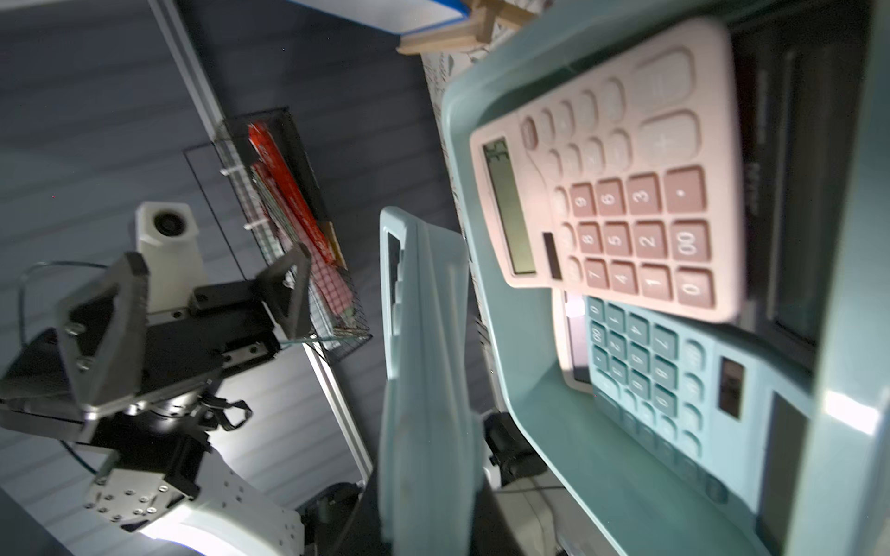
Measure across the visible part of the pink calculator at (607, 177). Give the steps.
Real size ≈ 14.8 cm
Endpoints: (478, 188), (740, 167)
Size in the image = √((740 - 478)² + (188 - 167)²) = 263 px
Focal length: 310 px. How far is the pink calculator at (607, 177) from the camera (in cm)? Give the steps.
Depth = focal length · real size / size in the image = 310 · 14.8 / 263 = 17.4 cm
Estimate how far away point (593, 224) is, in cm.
18.1
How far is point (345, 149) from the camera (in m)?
0.595
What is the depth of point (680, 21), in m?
0.121
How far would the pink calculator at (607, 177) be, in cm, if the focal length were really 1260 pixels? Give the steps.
Depth = focal length · real size / size in the image = 1260 · 14.8 / 263 = 70.9 cm
